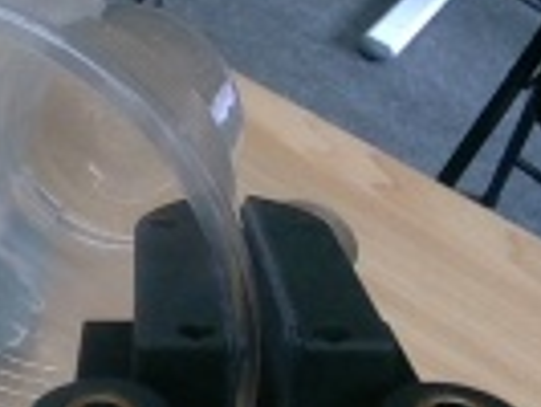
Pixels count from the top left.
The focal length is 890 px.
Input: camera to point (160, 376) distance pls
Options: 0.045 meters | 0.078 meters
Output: 0.078 meters
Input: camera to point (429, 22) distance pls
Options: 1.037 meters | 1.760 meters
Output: 1.760 meters
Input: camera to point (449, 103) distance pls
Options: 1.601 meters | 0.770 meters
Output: 1.601 meters
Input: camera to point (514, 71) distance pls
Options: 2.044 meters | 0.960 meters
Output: 0.960 meters
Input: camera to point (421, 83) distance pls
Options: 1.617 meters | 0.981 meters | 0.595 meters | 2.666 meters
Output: 1.617 meters
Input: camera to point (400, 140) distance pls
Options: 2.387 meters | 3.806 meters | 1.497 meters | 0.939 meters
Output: 1.497 meters
